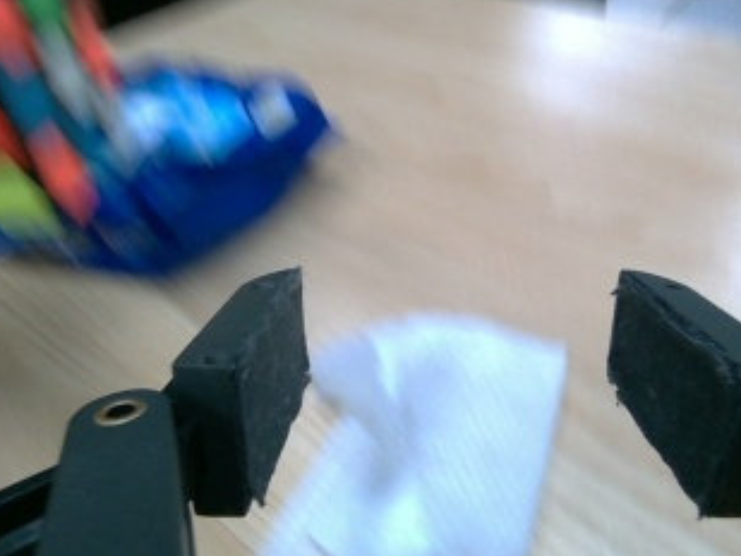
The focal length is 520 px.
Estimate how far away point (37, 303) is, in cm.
24.8
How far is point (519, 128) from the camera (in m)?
0.32
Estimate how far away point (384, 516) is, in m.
0.17
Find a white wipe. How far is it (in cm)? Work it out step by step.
Position in the image: (418, 490)
Opposite edges: (333, 430), (542, 475)
Size in pixels = sqrt((542 - 333)**2 + (475 - 430)**2) = 214 px
Actual size ~ 7.6 cm
Depth = focal length * actual size / size in pixels = 520 * 7.6 / 214 = 18.5 cm
